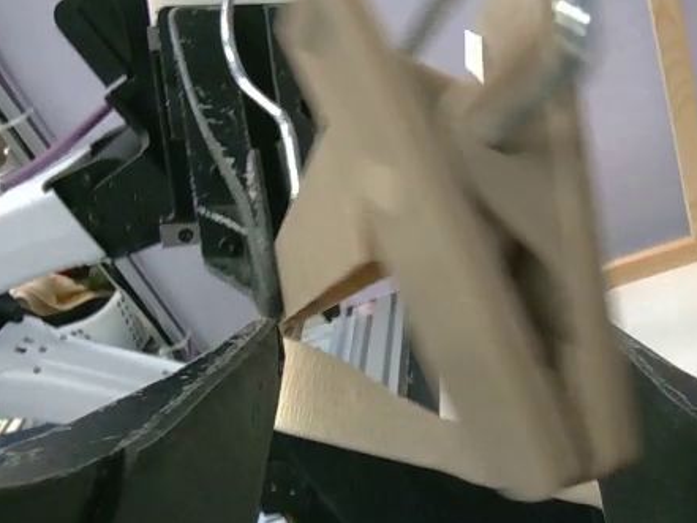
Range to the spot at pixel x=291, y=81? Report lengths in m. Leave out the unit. 0.256
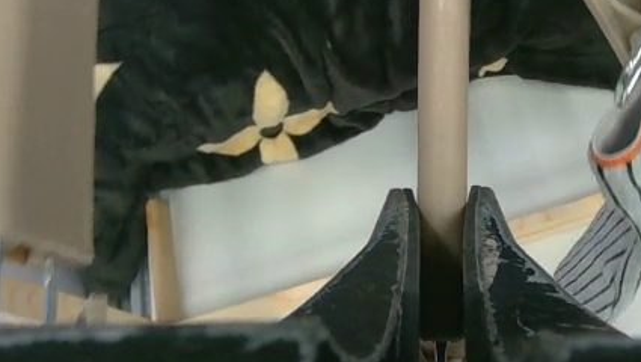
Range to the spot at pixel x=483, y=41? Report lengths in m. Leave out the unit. 0.558
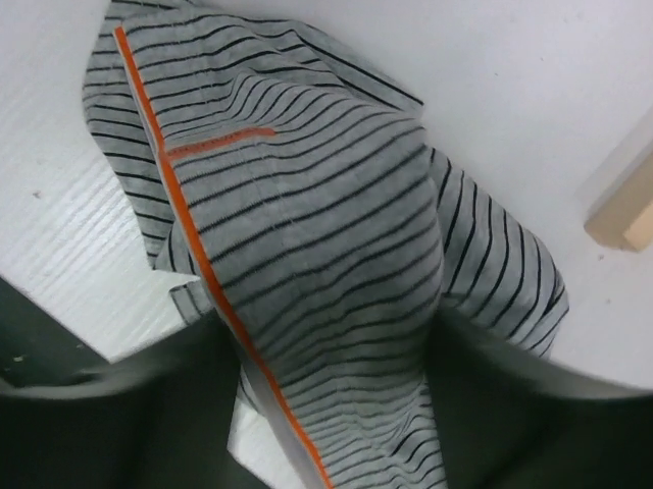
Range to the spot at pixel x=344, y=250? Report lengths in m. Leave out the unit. 0.103
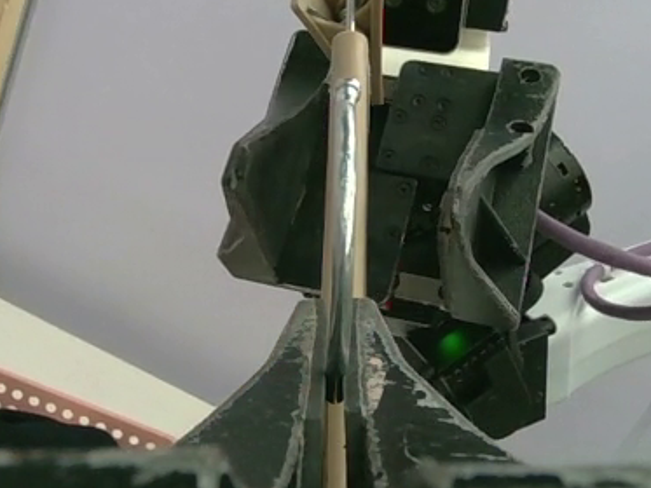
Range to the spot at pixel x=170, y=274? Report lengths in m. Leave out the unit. 0.926
